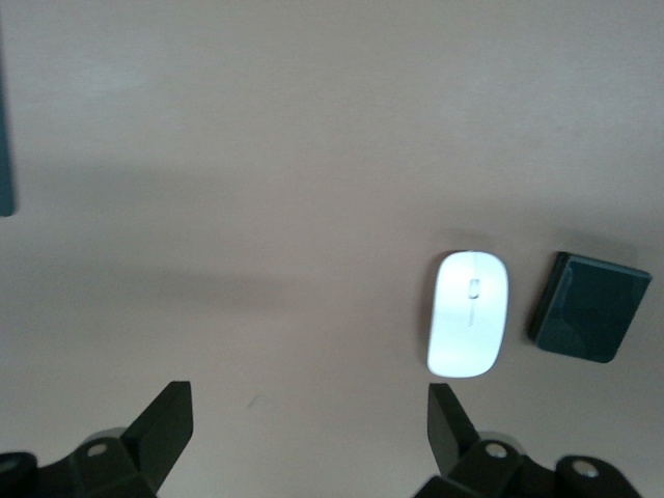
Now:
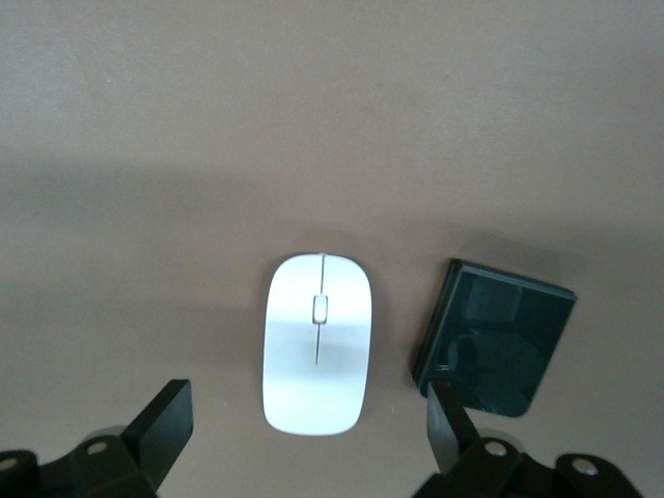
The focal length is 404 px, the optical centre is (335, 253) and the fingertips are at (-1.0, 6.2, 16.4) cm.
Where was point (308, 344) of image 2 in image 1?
[464, 313]
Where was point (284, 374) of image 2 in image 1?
[447, 334]
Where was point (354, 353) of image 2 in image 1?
[493, 319]
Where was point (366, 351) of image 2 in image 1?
[503, 318]
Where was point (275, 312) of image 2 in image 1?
[442, 292]
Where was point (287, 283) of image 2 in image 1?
[451, 272]
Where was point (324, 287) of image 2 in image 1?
[476, 274]
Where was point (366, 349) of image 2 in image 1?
[503, 317]
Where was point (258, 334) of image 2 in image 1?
[426, 308]
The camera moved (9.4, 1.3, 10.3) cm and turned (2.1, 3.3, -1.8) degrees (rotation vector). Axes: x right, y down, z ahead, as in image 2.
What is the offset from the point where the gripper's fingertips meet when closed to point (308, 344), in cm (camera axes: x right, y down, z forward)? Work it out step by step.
Match in image 1: (464, 313)
Lens distortion: small
Without the rotation = (464, 313) rotated by (-2.1, -3.3, 1.8) degrees = (437, 331)
Shift in x = 437 - 308 = 129 px
Pixels from centre = 437 - 335 = 102 px
Depth = (focal length * move right - pixels from centre * move ahead) / shift = (404 * 9.4 - 102 * 10.3) / 129 = (3797.6 - 1050.6) / 129 = 2747 / 129 = 21.3 cm
Right of the camera = (x - centre x) * depth / focal length = (308 - 335) * 21.3 / 404 = -1.4 cm
Down from the camera = (y - centre y) * depth / focal length = (344 - 253) * 21.3 / 404 = 4.8 cm
Offset = (right, down, depth) - fingertips = (-1.4, 4.8, 21.3) - (-1.0, 6.2, 16.4) = (-0.4, -1.4, 4.9) cm
Would closing now pinch that exact spot? no
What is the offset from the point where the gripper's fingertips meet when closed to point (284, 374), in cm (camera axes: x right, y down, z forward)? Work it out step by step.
Match in image 1: (447, 334)
Lens distortion: small
Without the rotation = (447, 334) rotated by (-2.1, -3.3, 1.8) degrees = (420, 351)
Shift in x = 420 - 284 = 136 px
Pixels from centre = 420 - 335 = 85 px
Depth = (focal length * move right - pixels from centre * move ahead) / shift = (404 * 9.4 - 85 * 10.3) / 136 = (3797.6 - 875.5) / 136 = 2922.1 / 136 = 21.5 cm
Right of the camera = (x - centre x) * depth / focal length = (284 - 335) * 21.5 / 404 = -2.7 cm
Down from the camera = (y - centre y) * depth / focal length = (374 - 253) * 21.5 / 404 = 6.4 cm
Offset = (right, down, depth) - fingertips = (-2.7, 6.4, 21.5) - (-1.0, 6.2, 16.4) = (-1.7, 0.2, 5.1) cm
Would closing now pinch that exact spot? no
